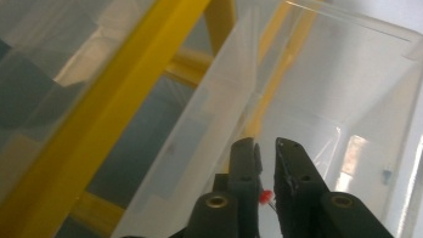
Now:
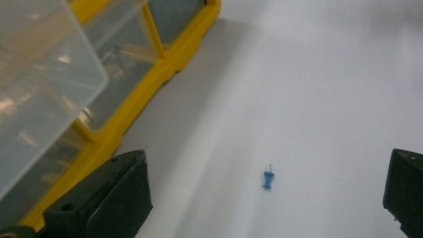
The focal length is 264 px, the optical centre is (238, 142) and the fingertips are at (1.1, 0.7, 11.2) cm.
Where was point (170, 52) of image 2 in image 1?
[292, 35]
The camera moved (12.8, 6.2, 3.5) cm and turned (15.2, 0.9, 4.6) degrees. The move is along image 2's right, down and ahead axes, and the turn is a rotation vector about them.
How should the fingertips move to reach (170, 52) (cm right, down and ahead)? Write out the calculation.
In image 1: (292, 35)
Lens distortion: small
Corrected for the turn = (292, 35) rotated by (-15.2, -0.9, -4.6) degrees = (279, 107)
Shift in x = 279 - 170 = 109 px
Pixels from centre = 279 - 238 = 41 px
Depth = (focal length × move right - pixels from centre × move ahead) / shift = (264 × 12.8 - 41 × 3.5) / 109 = (3379.2 - 143.5) / 109 = 3235.7 / 109 = 29.7 cm
Right of the camera = (x - centre x) × depth / focal length = (170 - 238) × 29.7 / 264 = -7.6 cm
Down from the camera = (y - centre y) × depth / focal length = (52 - 142) × 29.7 / 264 = -10.1 cm
From the fingertips = (right, down, depth) - fingertips = (-7.6, -10.1, 29.7) - (1.1, 0.7, 11.2) = (-8.7, -10.8, 18.5) cm
Between the fingers? no
